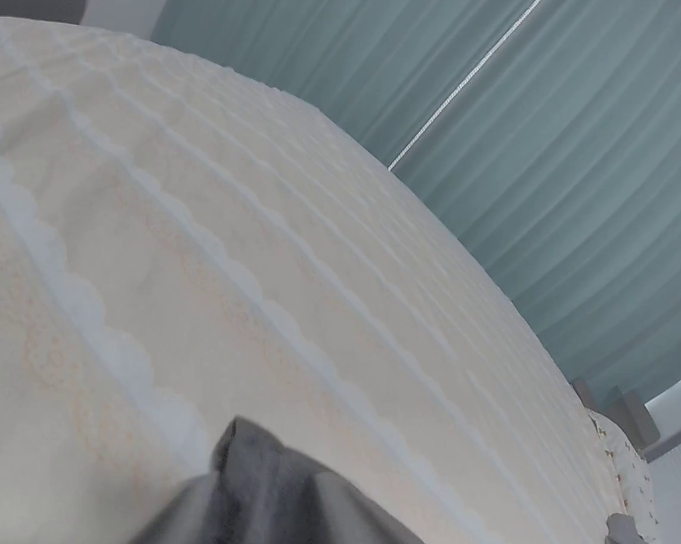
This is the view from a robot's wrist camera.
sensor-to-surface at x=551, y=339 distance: 52.1 inches
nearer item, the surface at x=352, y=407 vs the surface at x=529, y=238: the surface at x=352, y=407
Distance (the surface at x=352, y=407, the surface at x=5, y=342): 5.6 inches
